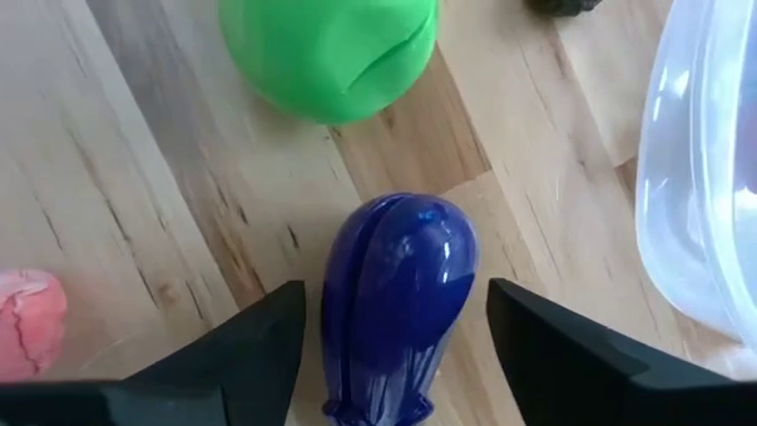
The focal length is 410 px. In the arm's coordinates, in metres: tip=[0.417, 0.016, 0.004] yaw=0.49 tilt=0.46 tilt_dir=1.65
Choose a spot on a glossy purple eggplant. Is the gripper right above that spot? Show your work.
Glossy purple eggplant: pixel (396, 301)
Spot straight below the gripper: (402, 297)
Error right in the picture: about -0.008 m
Error up in the picture: about 0.002 m
Picture right, in the arm's axes = (cos(yaw), sin(yaw)) = (cos(0.49), sin(0.49)) = (0.882, 0.471)
Picture up, in the arm's axes = (-sin(yaw), cos(yaw)) = (-0.471, 0.882)
Move = error right * picture right + error up * picture up = -0.008 * (0.882, 0.471) + 0.002 * (-0.471, 0.882) = (-0.008, -0.002) m
New position = tip + move = (0.417, 0.016) + (-0.008, -0.002) = (0.409, 0.014) m
Length of the move = sqrt((-0.008)^2 + (-0.002)^2) = 0.008 m
Lined up (within 0.02 m)? 0.008 < 0.02, so yes
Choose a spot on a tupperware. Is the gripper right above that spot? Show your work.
Tupperware: pixel (694, 177)
Spot straight below the gripper: (402, 297)
Error right in the picture: about 0.116 m
Error up in the picture: about 0.040 m
Picture right, in the arm's axes = (cos(yaw), sin(yaw)) = (cos(0.49), sin(0.49)) = (0.882, 0.471)
Picture up, in the arm's axes = (-sin(yaw), cos(yaw)) = (-0.471, 0.882)
Move = error right * picture right + error up * picture up = 0.116 * (0.882, 0.471) + 0.040 * (-0.471, 0.882) = (0.083, 0.090) m
New position = tip + move = (0.417, 0.016) + (0.083, 0.090) = (0.500, 0.106) m
Length of the move = sqrt(0.083^2 + 0.090^2) = 0.122 m
Lined up (within 0.02 m)? 0.122 >= 0.02, so no
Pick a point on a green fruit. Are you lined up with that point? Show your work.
Green fruit: pixel (327, 51)
Spot straight below the gripper: (402, 297)
Error right in the picture: about -0.024 m
Error up in the picture: about 0.051 m
Picture right, in the arm's axes = (cos(yaw), sin(yaw)) = (cos(0.49), sin(0.49)) = (0.882, 0.471)
Picture up, in the arm's axes = (-sin(yaw), cos(yaw)) = (-0.471, 0.882)
Move = error right * picture right + error up * picture up = -0.024 * (0.882, 0.471) + 0.051 * (-0.471, 0.882) = (-0.045, 0.034) m
New position = tip + move = (0.417, 0.016) + (-0.045, 0.034) = (0.372, 0.050) m
Length of the move = sqrt((-0.045)^2 + 0.034^2) = 0.056 m
Lined up (within 0.02 m)? 0.056 >= 0.02, so no
